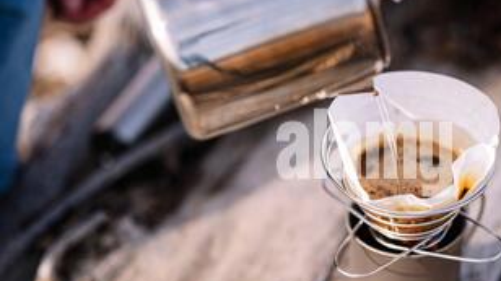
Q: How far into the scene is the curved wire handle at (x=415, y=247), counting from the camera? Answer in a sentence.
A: From the viewpoint of this photo, the curved wire handle at (x=415, y=247) is 88.4 cm away.
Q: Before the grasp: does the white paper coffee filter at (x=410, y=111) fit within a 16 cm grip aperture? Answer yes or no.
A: yes
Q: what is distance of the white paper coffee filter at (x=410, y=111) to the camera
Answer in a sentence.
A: Seen from the camera, the white paper coffee filter at (x=410, y=111) lies at a depth of 91.0 cm.
